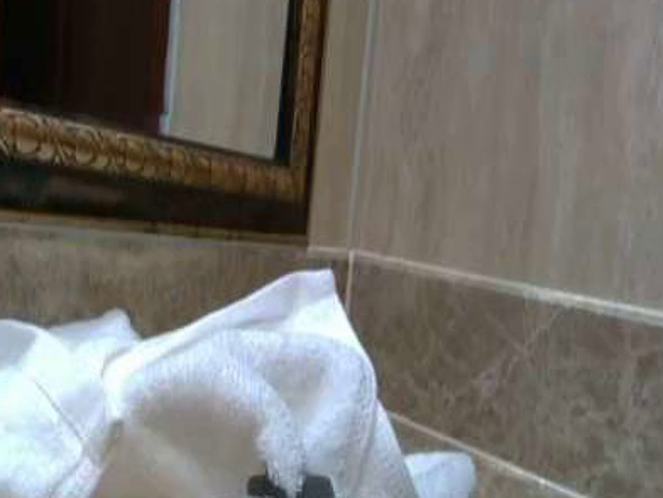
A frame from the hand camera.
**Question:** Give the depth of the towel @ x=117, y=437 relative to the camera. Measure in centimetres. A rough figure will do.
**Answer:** That's 20 centimetres.

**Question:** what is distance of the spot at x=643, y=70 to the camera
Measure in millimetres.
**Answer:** Maybe 450 millimetres.

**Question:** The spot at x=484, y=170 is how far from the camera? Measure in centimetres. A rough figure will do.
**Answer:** The depth is 51 centimetres.

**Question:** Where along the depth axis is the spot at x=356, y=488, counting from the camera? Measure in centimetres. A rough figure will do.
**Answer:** Approximately 20 centimetres.

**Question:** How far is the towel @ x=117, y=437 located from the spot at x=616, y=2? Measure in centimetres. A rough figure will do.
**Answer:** That's roughly 44 centimetres.

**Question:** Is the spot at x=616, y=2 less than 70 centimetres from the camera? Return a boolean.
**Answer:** True

